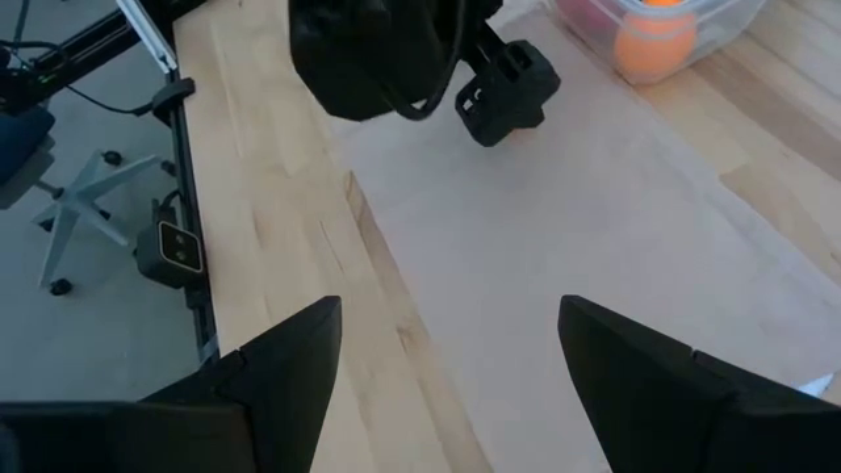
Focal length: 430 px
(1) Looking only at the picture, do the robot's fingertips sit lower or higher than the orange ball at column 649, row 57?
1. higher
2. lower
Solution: 2
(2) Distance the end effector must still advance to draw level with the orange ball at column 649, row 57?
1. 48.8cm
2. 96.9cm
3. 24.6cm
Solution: 3
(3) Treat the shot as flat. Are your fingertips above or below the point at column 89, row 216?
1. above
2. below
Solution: 2
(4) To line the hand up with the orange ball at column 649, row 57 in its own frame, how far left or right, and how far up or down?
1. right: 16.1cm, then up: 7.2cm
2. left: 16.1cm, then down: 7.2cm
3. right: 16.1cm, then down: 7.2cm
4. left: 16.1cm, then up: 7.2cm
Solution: 1
